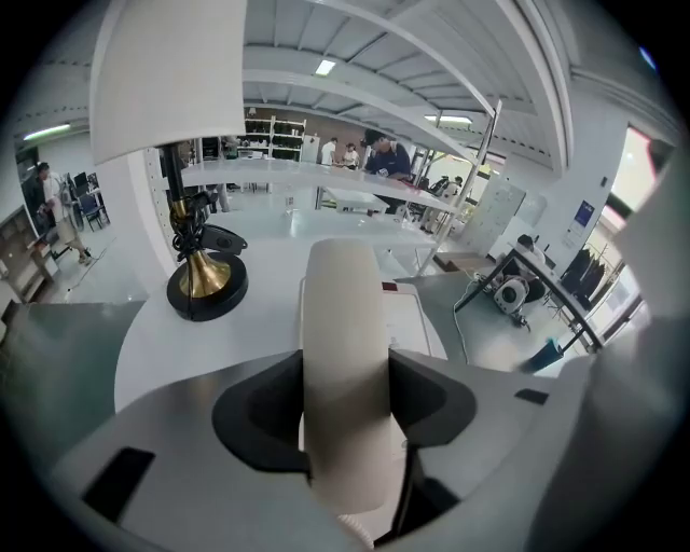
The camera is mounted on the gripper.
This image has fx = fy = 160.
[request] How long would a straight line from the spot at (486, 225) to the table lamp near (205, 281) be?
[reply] About 189.1 inches, straight-line.
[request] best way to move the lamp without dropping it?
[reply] Hold its stem, keep it upright, mind the cord
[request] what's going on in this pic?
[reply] A gripper holds a pale telephone handset over a white surface, with a lamp to the left and several people in a bright workshop behind.
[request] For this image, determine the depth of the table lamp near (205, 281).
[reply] It's about 7.4 inches away.
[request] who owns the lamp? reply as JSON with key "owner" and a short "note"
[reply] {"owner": null, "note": "can't tell the owner from the photo"}
